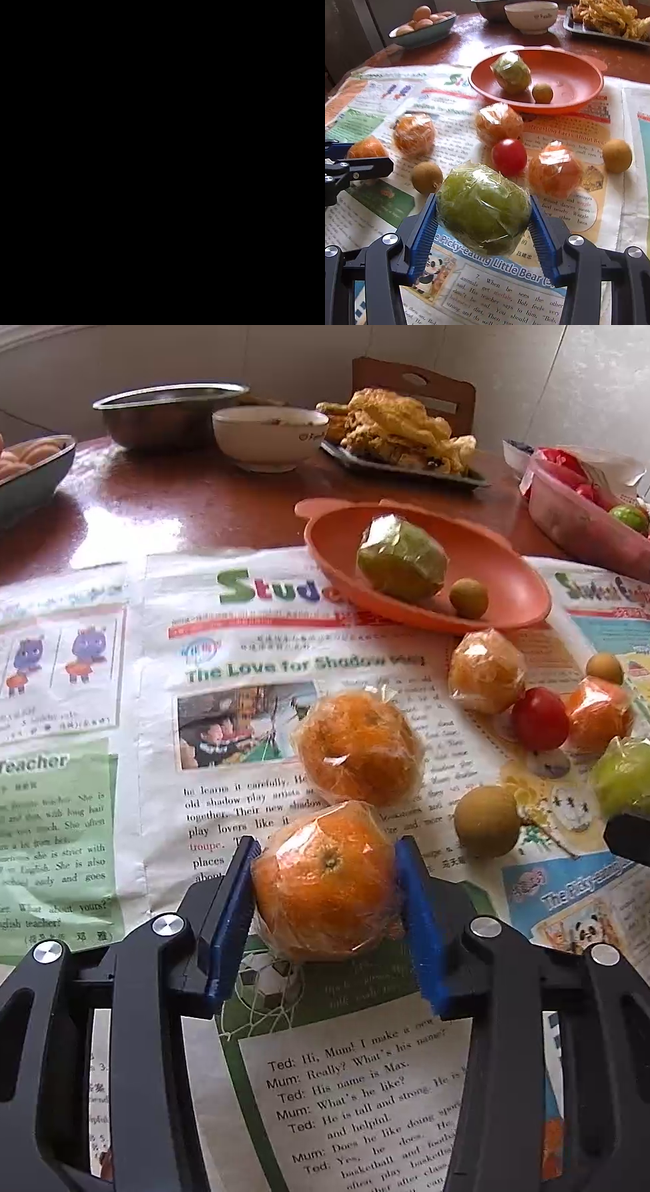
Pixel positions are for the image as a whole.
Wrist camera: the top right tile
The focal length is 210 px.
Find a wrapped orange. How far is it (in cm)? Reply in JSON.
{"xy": [365, 148], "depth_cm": 16.8}
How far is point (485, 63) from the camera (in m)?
0.261
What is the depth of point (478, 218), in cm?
8.8
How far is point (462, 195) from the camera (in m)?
0.095
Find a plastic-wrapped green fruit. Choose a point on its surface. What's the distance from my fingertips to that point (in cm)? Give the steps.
Where the fingertips would meet: at (484, 206), depth ≈ 12.9 cm
Plastic-wrapped green fruit: at (483, 208), depth ≈ 8.9 cm
Forward = object depth - fingertip depth = 8.9 - 12.9 = -4.0 cm
Right of the fingertips ≈ -0.1 cm
Down from the fingertips ≈ -1.0 cm
Total distance = √(forward² + right² + down²) = √((-4.0)² + (-0.1)² + (-1.0)²) = 4.1 cm
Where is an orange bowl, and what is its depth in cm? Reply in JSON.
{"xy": [570, 73], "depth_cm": 23.5}
